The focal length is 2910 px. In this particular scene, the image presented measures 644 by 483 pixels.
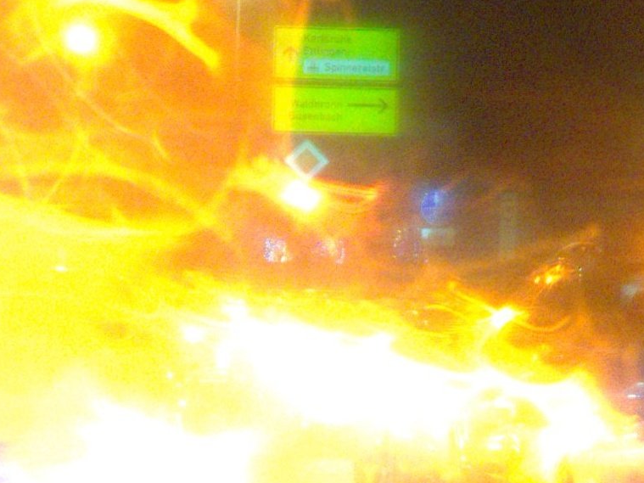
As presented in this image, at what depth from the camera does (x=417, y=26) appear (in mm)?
52615

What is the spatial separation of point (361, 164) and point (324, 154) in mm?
702

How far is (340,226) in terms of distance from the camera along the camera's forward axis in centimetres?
5253

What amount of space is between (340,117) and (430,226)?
4533mm

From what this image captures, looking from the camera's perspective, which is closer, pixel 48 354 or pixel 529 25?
pixel 48 354

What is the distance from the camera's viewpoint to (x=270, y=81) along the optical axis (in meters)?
52.4

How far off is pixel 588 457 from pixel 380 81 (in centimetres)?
4090

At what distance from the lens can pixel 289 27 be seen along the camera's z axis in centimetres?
5245

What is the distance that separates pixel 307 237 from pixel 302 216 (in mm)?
383

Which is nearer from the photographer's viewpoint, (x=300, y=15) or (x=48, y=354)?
(x=48, y=354)

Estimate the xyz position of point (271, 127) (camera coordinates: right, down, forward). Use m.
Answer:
(-0.92, -2.04, 52.47)

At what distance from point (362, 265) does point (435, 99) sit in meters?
3.23

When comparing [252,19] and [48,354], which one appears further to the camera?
[252,19]

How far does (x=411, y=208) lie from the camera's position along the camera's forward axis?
5257 cm

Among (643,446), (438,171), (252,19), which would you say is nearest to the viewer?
(643,446)

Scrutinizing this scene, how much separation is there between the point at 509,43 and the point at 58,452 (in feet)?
148

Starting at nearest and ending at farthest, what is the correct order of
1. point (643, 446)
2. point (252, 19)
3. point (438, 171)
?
1. point (643, 446)
2. point (438, 171)
3. point (252, 19)

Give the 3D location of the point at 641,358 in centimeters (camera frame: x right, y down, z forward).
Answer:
(131, 48, 1197)

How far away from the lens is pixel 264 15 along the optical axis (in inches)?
2065

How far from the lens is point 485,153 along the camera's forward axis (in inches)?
1914

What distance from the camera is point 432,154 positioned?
173 feet

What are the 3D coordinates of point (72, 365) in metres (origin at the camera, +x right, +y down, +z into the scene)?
(-0.67, 0.33, 7.81)

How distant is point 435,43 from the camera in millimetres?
52602
